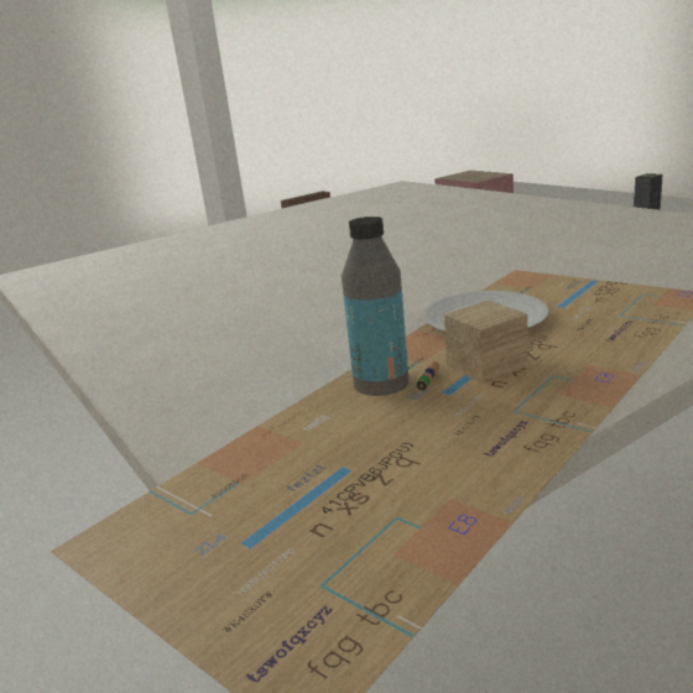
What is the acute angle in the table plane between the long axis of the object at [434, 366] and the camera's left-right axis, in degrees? 68 degrees.
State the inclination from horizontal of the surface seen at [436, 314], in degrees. 21 degrees.
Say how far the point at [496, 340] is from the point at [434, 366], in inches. 2.6 inches.
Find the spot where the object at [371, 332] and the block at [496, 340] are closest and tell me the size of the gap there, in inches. 1.7 inches.
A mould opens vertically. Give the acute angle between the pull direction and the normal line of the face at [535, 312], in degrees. 21 degrees.
